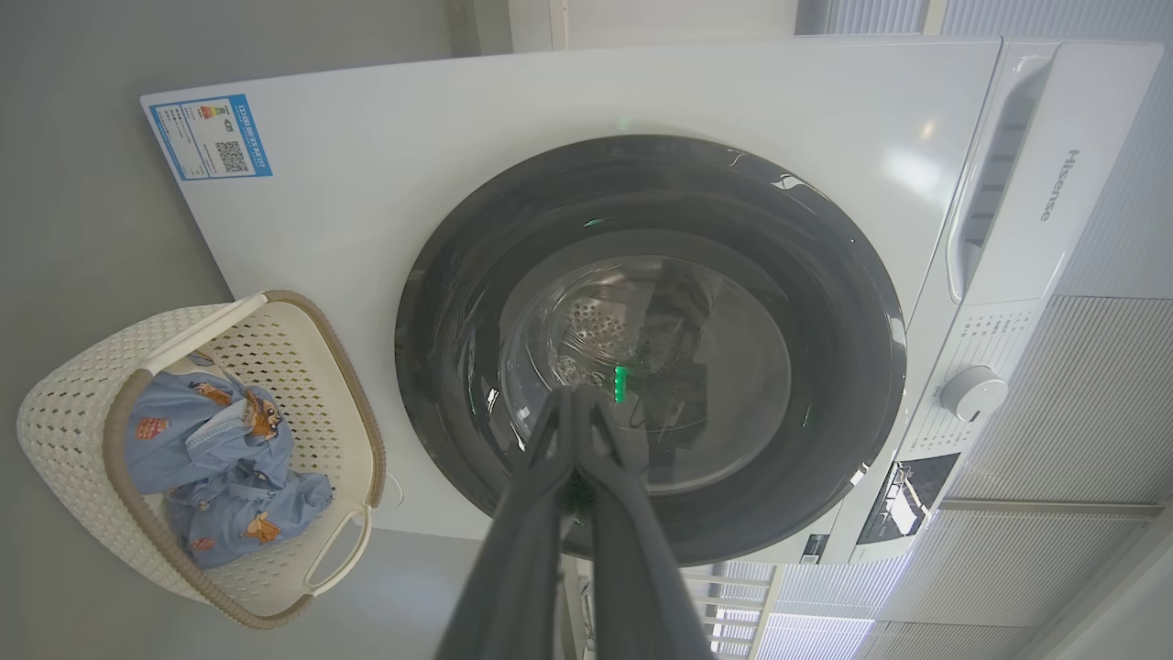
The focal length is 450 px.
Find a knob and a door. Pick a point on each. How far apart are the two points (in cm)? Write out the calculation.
Knob: at (973, 391), depth: about 39.4 cm
Door: at (457, 366), depth: about 42.1 cm
Difference in the image plane: about 46.8 cm
Depth difference = 42.1 - 39.4 = 2.7 cm
Distance = sqrt(difference in the image plane^2 + depth difference^2) = sqrt(46.8^2 + 2.7^2) = 46.9 cm
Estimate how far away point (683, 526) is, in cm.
49.4
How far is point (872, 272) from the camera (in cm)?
33.1
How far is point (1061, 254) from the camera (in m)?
0.34
